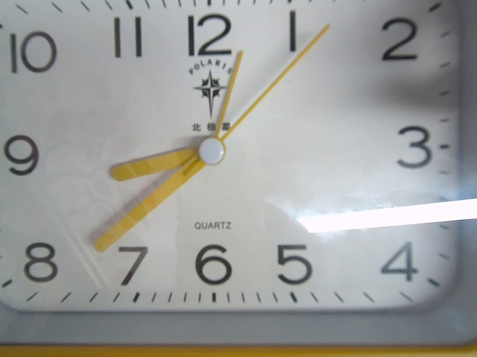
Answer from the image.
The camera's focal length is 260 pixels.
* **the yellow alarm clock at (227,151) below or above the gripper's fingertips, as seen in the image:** above
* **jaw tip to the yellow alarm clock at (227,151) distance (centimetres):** 6.2
